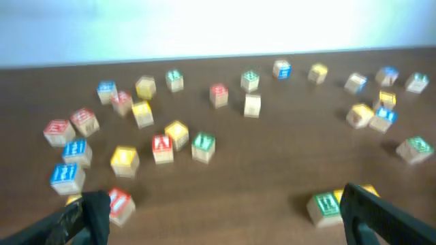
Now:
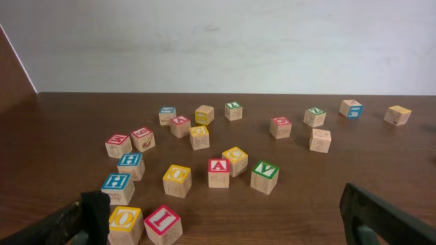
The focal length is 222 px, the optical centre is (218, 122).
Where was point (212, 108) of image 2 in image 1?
[152, 81]
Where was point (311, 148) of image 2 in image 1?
[245, 113]
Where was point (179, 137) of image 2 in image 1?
[123, 115]
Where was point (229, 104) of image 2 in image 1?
[170, 75]
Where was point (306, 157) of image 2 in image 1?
[240, 122]
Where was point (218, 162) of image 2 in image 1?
[161, 140]
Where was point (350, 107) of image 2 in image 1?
[280, 70]
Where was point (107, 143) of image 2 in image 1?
[47, 134]
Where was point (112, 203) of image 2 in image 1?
[64, 193]
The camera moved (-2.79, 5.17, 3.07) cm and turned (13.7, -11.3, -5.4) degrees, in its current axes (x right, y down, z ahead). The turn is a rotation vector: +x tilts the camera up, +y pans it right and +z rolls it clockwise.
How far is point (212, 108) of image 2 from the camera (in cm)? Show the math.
Same point in image 1: (152, 81)
Lens distortion: small
With the camera's turn undone = (152, 81) rotated by (-13.7, 11.3, 5.4) degrees = (200, 131)
Parallax in y = 131 - 108 = 23 px
Pixels from centre = 131 - 122 = 9 px
Depth = (focal length * move down - pixels from centre * move ahead) / parallax = (222 * 5.17 - 9 * 3.07) / 23 = (1147.74 - 27.63) / 23 = 1120.11 / 23 = 48.7 cm
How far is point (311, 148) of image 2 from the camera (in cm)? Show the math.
Same point in image 1: (245, 113)
Lens distortion: small
With the camera's turn undone = (245, 113) rotated by (-13.7, 11.3, 5.4) degrees = (291, 173)
Parallax in y = 173 - 148 = 25 px
Pixels from centre = 173 - 122 = 51 px
Depth = (focal length * move down - pixels from centre * move ahead) / parallax = (222 * 5.17 - 51 * 3.07) / 25 = (1147.74 - 156.57) / 25 = 991.17 / 25 = 39.6 cm
